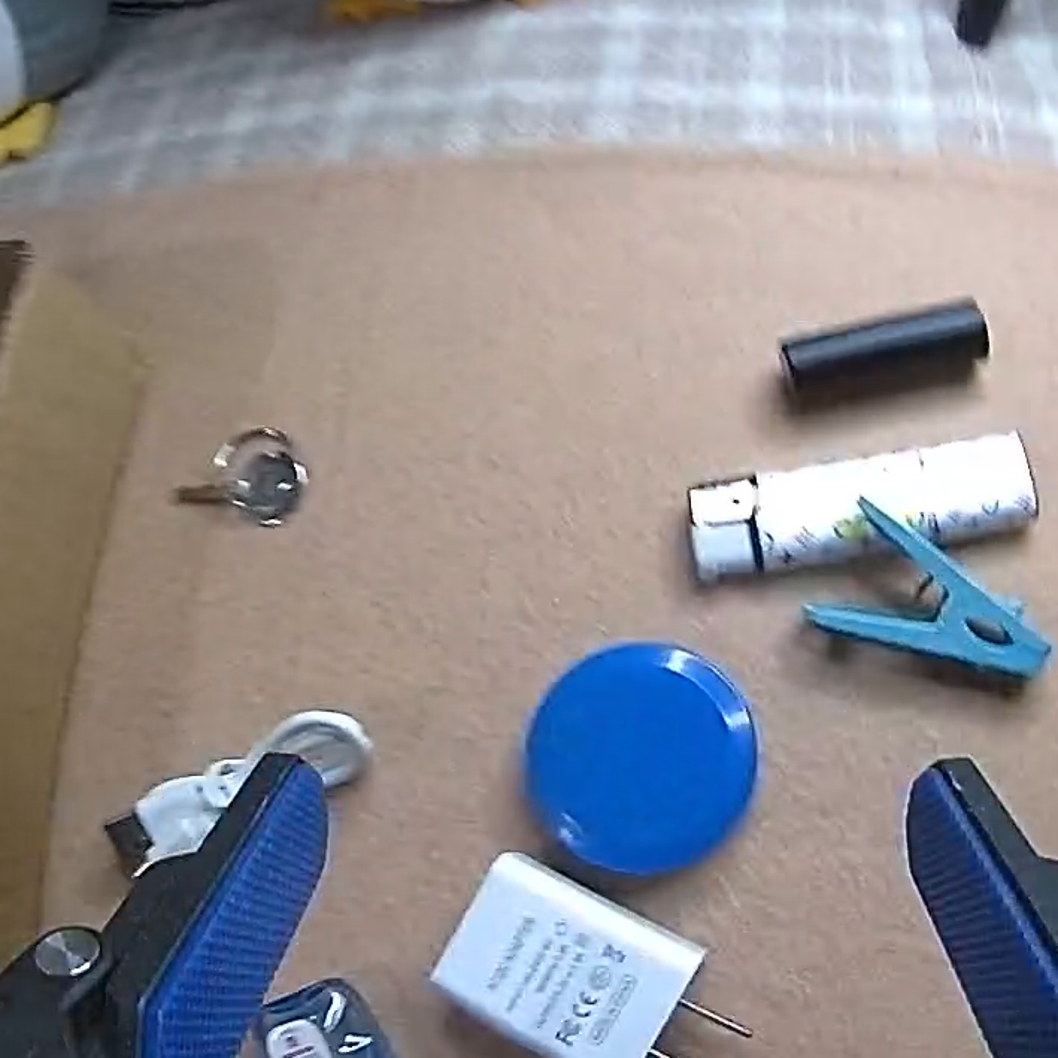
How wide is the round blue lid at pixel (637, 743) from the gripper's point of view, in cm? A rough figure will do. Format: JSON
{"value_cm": 5}
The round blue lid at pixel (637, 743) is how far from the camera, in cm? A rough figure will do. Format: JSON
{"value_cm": 19}
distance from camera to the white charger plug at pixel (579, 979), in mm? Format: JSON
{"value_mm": 165}
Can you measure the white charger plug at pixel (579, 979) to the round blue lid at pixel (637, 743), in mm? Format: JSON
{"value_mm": 51}
